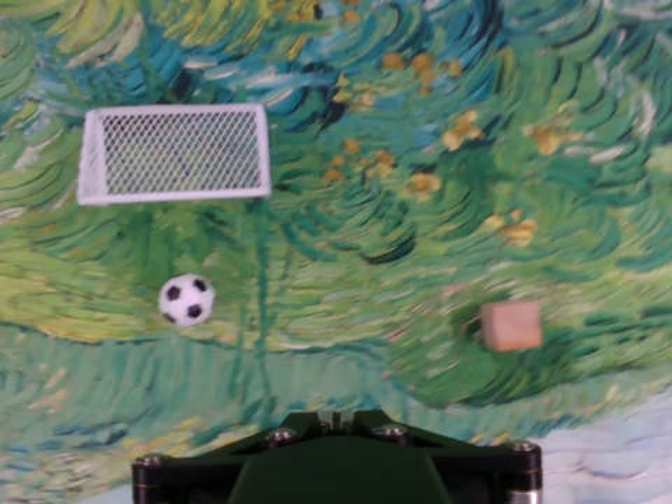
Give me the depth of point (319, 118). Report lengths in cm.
approximately 44.9 centimetres
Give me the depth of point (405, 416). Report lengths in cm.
approximately 45.5 centimetres
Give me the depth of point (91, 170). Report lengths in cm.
approximately 40.5 centimetres
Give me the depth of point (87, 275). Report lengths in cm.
approximately 43.9 centimetres
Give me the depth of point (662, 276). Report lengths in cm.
approximately 46.6 centimetres
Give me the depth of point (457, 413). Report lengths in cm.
approximately 45.7 centimetres
